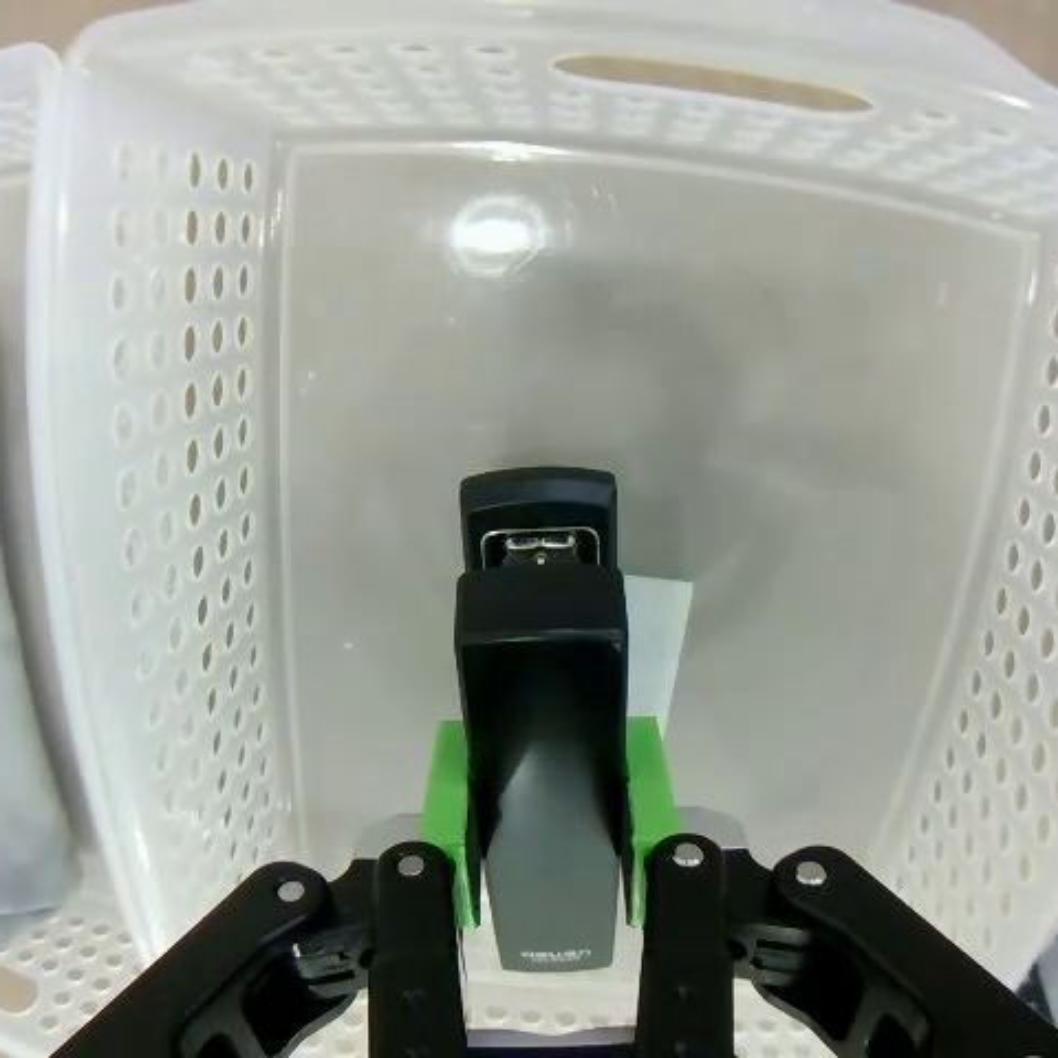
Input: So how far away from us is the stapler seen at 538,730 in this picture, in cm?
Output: 12.1 cm
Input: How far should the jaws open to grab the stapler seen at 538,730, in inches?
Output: 1.0 in
